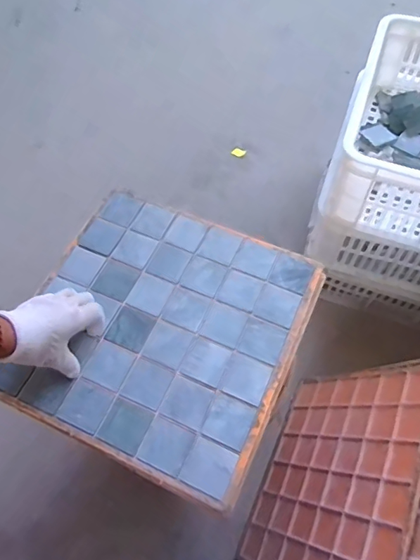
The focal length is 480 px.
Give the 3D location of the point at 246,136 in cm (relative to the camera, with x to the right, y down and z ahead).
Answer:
(9.8, -38.3, 126.2)

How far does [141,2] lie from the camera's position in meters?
1.448

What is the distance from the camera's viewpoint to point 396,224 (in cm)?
74.2

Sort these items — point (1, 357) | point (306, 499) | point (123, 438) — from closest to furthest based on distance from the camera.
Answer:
1. point (1, 357)
2. point (123, 438)
3. point (306, 499)

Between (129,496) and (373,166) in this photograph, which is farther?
(129,496)

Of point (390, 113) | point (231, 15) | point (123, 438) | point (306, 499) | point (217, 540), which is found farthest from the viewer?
point (231, 15)

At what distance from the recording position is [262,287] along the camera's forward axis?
0.629 m

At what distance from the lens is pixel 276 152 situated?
4.044ft

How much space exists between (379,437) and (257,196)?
673mm

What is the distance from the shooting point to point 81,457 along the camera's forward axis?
881 millimetres

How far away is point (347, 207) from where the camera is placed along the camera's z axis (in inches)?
29.05

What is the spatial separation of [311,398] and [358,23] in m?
1.188

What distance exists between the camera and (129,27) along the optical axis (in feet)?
4.652

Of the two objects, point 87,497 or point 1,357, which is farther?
point 87,497

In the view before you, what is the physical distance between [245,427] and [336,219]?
15.20 inches

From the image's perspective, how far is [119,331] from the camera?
23.77 inches

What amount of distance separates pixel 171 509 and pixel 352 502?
321 mm

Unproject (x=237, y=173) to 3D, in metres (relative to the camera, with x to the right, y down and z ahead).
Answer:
(0.070, -0.273, 1.208)

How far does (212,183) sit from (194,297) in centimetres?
62.8

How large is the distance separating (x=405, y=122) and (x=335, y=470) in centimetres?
60.4

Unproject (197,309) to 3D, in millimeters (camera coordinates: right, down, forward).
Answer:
(-16, 37, 617)

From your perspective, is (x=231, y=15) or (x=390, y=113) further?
(x=231, y=15)

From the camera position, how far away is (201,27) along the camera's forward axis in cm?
144.4
